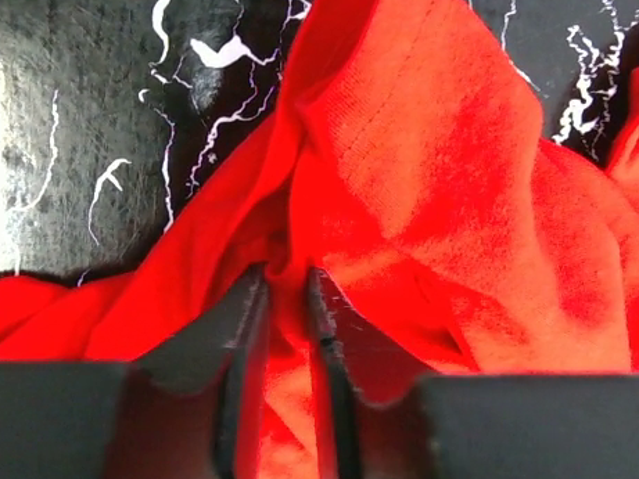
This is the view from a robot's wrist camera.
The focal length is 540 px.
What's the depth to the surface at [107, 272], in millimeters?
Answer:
The camera is 163 millimeters from the surface at [107, 272].
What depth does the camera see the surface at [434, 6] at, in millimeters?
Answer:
Approximately 119 millimeters.
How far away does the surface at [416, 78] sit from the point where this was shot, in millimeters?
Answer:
It's 120 millimeters away.
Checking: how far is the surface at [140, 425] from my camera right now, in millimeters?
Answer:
About 38 millimeters from the camera.
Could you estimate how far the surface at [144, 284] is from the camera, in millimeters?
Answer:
Approximately 151 millimeters.
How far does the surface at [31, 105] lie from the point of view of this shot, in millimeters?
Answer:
141 millimeters, roughly.
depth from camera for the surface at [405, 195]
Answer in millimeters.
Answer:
About 127 millimeters.
